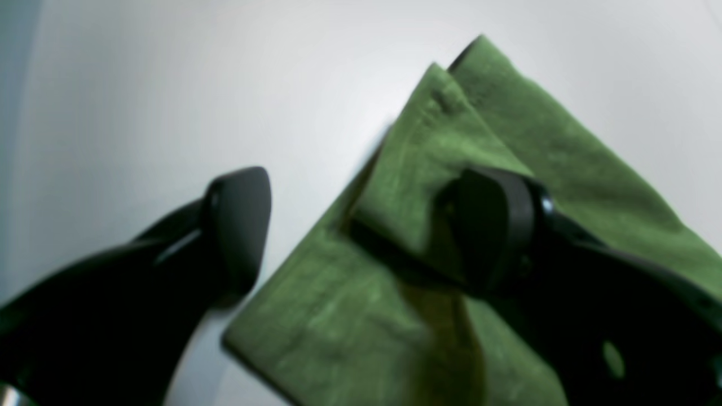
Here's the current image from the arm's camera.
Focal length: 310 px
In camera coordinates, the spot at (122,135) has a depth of 0.115 m.
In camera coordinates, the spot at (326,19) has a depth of 0.140 m.
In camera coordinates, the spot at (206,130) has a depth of 0.122 m.
